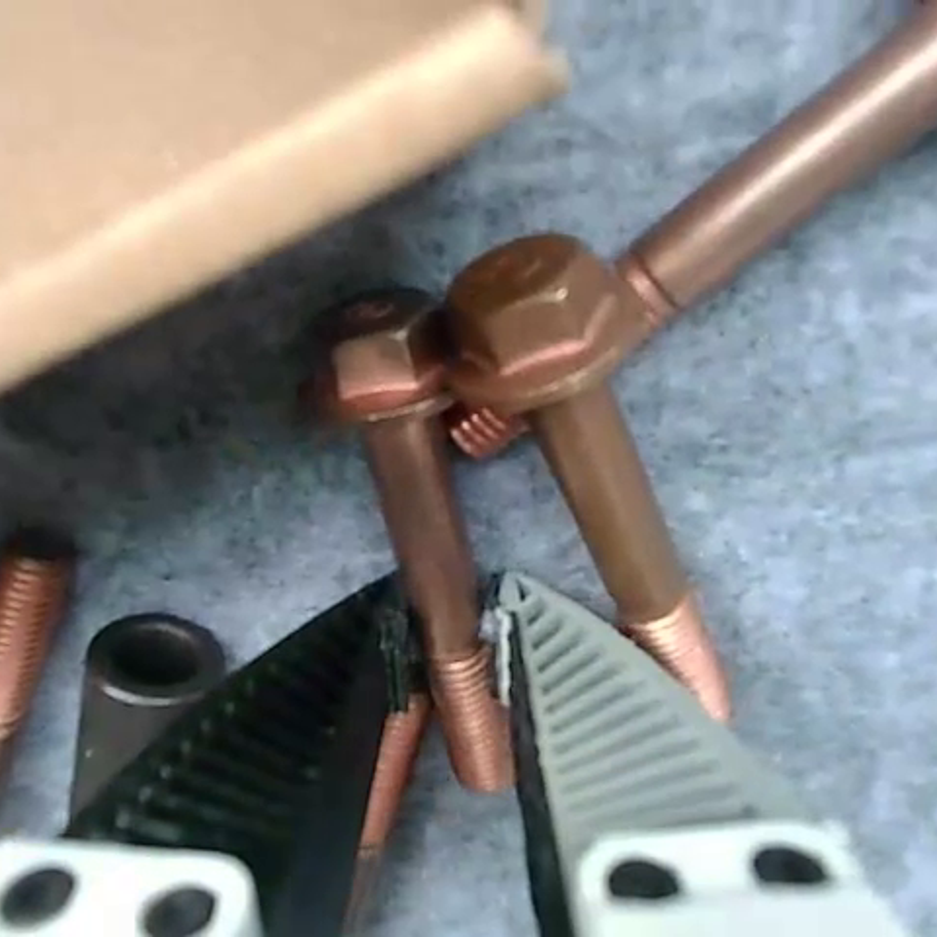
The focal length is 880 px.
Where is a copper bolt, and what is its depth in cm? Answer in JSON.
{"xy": [379, 379], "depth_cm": 10.0}
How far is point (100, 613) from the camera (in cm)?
12.9
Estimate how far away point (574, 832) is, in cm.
8.3
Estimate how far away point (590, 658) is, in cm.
10.6
